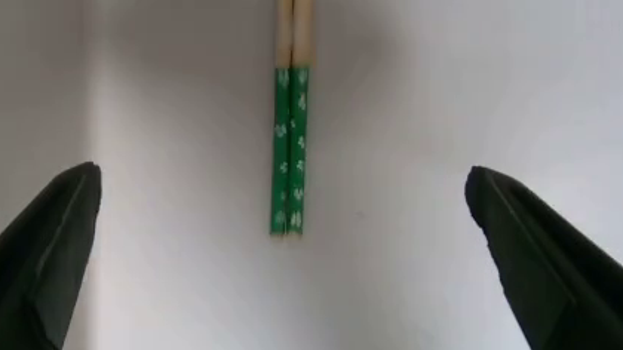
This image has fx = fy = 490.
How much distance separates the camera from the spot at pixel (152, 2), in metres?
Roughly 0.215 metres.
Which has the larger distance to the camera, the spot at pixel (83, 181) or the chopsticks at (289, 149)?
The chopsticks at (289, 149).
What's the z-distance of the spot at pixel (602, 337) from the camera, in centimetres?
Roughly 8.3 centimetres.
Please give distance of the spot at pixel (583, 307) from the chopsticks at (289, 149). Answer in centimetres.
Roughly 15.8 centimetres.
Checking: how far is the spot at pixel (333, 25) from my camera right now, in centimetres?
Roughly 22.3 centimetres.
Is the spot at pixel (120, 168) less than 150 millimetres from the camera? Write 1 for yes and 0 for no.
0
